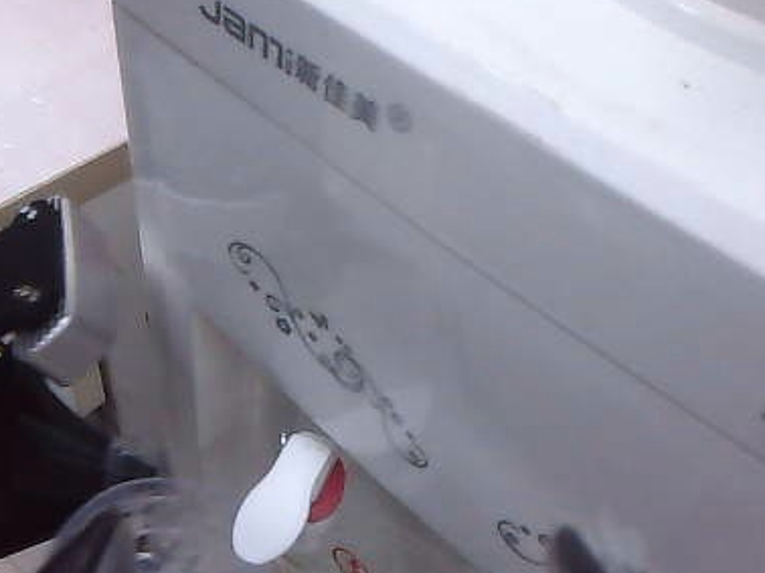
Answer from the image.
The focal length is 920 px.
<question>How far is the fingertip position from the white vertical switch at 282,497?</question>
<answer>200 mm.</answer>
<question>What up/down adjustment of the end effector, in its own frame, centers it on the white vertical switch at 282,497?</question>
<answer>150 mm down.</answer>
